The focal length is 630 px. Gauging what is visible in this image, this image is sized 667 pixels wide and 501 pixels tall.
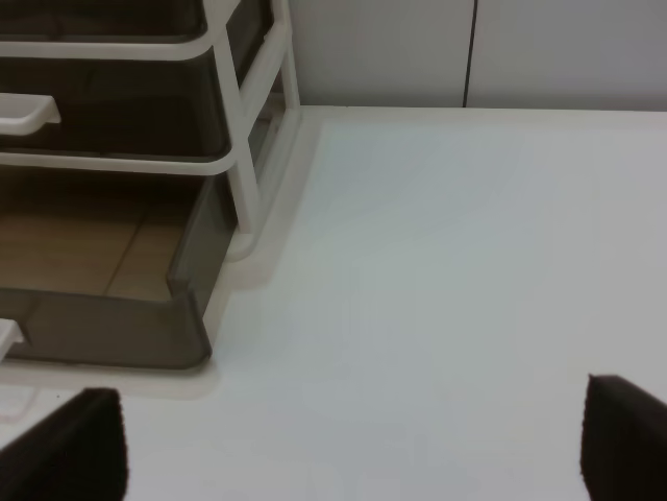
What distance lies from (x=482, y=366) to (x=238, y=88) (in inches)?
10.74

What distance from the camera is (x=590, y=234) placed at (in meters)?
0.517

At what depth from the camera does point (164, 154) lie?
1.447ft

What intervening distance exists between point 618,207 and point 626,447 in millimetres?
486

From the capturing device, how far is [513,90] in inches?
25.95

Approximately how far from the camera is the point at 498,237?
0.516m

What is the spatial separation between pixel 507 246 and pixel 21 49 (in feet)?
1.210

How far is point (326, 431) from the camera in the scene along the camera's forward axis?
1.313ft

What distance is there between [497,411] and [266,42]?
362 millimetres

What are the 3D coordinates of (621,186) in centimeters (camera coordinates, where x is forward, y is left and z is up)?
(55.7, -24.9, 5.7)

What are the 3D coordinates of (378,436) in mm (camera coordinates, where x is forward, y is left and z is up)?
(397, -27, -115)

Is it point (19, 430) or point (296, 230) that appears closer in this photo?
point (19, 430)

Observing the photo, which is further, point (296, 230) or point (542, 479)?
point (296, 230)

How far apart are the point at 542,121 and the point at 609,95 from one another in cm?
8.4

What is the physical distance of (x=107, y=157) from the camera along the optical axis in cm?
44.2

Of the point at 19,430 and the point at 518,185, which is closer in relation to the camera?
the point at 19,430

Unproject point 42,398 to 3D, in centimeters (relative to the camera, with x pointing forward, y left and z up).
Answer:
(41.9, 19.1, -9.6)

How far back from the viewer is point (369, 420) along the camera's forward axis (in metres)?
0.405

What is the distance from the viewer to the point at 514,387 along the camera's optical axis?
1.377ft

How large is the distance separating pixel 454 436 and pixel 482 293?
0.120 metres

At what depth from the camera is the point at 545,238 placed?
1.687ft
